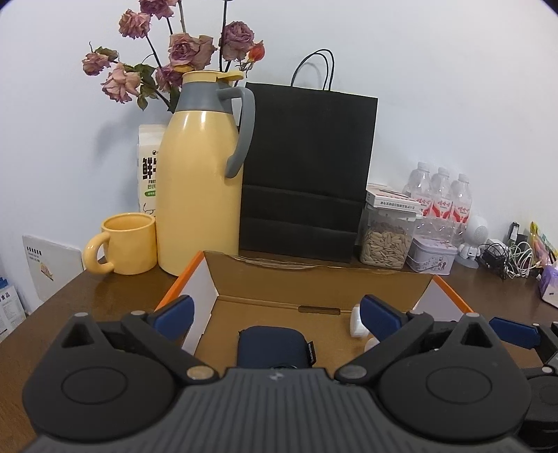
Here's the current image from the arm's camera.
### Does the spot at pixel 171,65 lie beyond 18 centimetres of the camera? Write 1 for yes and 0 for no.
1

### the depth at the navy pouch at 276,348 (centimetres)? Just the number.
23.2

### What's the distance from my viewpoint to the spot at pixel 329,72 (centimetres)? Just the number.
49.6

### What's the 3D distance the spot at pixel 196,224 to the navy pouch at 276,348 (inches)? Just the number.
8.3

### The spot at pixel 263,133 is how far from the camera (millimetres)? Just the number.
460

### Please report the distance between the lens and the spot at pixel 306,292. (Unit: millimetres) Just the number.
337

